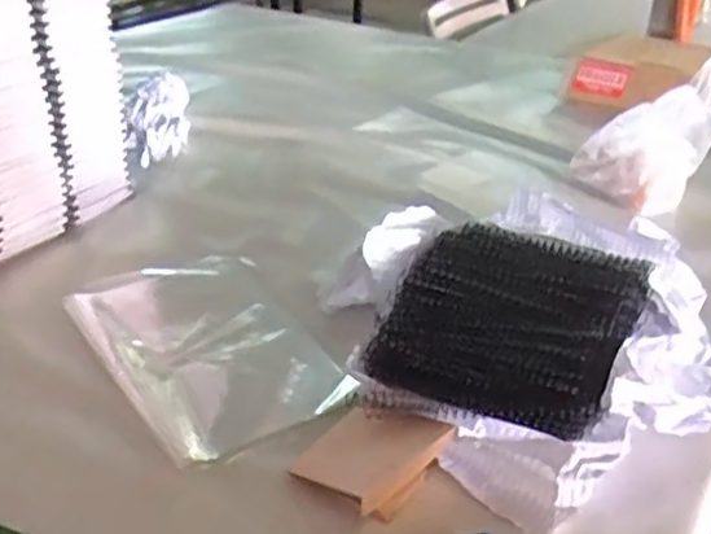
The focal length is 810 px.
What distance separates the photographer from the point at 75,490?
1.730ft

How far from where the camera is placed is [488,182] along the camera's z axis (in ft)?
3.02

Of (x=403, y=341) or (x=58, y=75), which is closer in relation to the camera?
(x=403, y=341)

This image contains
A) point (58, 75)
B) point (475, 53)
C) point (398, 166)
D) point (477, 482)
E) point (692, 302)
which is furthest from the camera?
point (475, 53)

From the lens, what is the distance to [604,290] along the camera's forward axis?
0.60m

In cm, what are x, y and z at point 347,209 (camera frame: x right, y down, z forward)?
(-0.8, -6.3, 89.2)

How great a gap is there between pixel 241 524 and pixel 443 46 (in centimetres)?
102.9

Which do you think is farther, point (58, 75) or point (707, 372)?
point (58, 75)

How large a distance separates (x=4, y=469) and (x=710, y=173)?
0.76 m

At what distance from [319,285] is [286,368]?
121mm

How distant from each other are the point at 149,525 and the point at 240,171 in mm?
516

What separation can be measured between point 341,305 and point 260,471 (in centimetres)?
19.9

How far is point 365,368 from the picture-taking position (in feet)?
1.99

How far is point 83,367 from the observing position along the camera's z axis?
2.104ft

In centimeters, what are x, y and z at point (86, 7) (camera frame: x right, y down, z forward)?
(-25.3, -24.4, 77.2)

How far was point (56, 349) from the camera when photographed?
26.04 inches

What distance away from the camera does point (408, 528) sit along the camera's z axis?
510 millimetres

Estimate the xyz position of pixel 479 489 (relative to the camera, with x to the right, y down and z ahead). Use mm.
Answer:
(85, 151, 553)

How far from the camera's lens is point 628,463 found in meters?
0.54

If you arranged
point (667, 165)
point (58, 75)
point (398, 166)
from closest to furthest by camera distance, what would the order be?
point (58, 75), point (667, 165), point (398, 166)

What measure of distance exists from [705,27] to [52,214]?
105.6 cm

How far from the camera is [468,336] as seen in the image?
0.59m

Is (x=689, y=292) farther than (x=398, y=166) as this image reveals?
No
